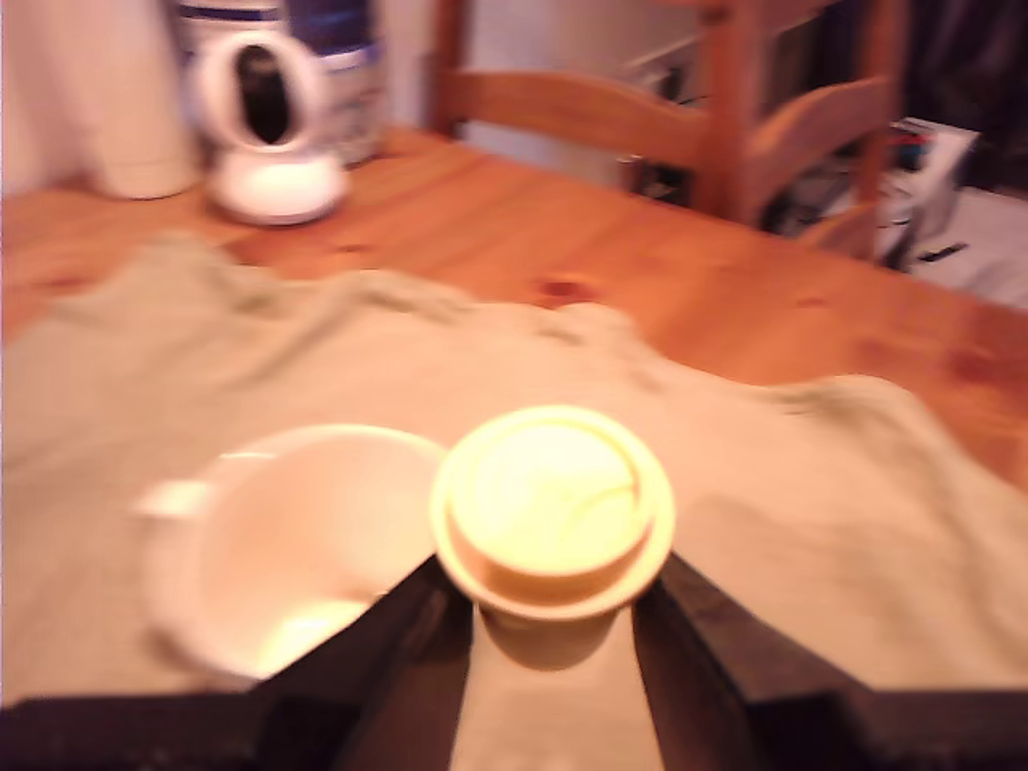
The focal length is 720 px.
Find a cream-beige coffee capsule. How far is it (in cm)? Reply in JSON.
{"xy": [550, 511], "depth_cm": 10.6}
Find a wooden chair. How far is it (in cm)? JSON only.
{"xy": [675, 111], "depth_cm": 64.7}
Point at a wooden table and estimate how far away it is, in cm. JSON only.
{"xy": [643, 257], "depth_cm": 48.6}
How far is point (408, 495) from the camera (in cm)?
22.0
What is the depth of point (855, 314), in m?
0.438
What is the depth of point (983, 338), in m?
0.420
